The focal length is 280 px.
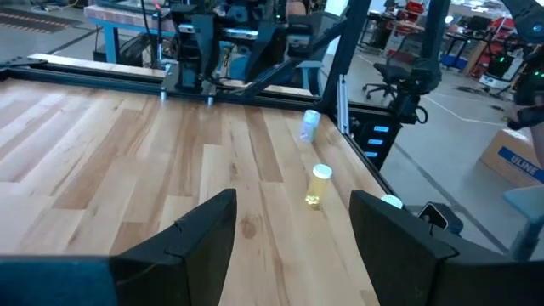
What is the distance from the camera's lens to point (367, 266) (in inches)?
3.65

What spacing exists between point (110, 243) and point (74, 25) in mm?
4898

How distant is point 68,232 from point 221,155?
0.802ft

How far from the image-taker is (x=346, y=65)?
680 millimetres

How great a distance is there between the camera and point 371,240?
89 millimetres

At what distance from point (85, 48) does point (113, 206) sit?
3.692 meters

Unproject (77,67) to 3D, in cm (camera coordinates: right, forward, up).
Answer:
(-47.2, 65.6, 21.1)

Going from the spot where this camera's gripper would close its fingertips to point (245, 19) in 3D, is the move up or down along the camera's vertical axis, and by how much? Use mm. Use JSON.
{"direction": "up", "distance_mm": 192}

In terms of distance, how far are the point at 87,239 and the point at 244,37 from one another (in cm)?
30.7

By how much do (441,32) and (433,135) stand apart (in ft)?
9.733

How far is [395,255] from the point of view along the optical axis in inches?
2.98

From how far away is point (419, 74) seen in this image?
71.5 cm

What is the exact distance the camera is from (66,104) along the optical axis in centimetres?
53.1

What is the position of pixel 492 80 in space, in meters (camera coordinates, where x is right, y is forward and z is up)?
(4.036, 5.020, 1.383)

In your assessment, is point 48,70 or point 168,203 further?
point 48,70

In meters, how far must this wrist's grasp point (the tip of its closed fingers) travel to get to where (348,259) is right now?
0.275

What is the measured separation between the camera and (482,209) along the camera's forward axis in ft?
6.881

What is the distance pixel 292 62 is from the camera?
655mm

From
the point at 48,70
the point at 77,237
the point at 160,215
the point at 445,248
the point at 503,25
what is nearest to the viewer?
the point at 445,248

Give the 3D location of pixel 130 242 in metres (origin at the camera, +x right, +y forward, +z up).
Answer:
(-0.160, 0.306, -0.098)

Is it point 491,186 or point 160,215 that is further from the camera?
point 491,186

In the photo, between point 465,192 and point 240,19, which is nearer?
point 240,19

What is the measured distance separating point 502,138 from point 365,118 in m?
2.783

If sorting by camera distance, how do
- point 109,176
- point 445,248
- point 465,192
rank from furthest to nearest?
point 465,192, point 109,176, point 445,248

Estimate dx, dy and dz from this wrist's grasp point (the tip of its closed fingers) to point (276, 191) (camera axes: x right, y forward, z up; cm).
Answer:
(-0.5, 32.3, -3.8)

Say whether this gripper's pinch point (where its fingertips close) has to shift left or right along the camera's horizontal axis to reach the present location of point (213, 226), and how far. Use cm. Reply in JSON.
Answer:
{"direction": "left", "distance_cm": 2.6}

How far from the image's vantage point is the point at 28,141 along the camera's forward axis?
0.418 meters
